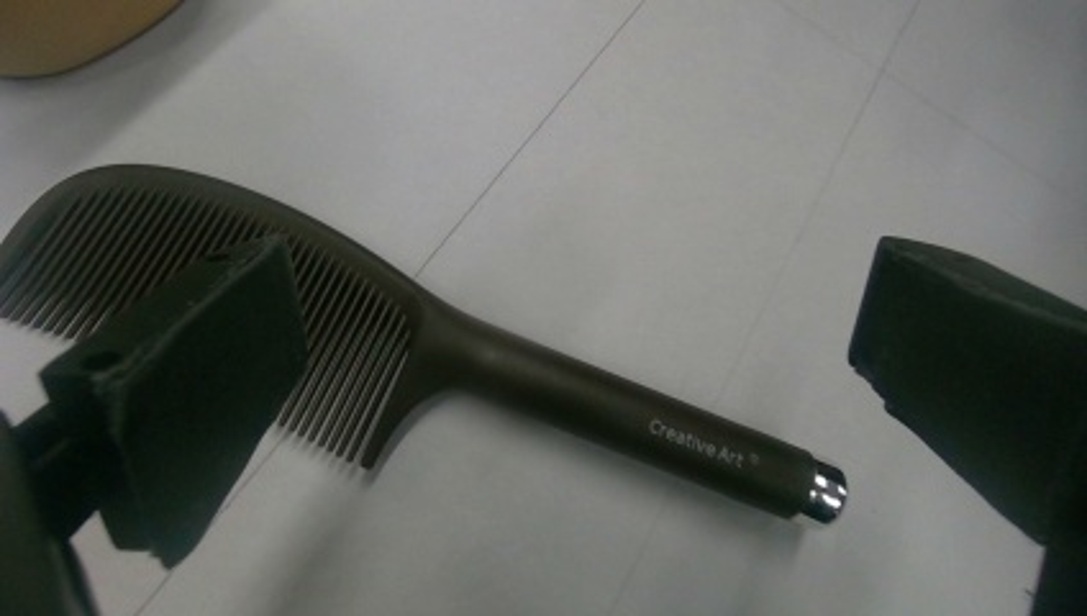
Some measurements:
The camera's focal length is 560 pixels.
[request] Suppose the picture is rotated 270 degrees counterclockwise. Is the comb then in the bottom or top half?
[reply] top
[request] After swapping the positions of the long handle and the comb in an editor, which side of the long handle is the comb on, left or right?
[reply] right
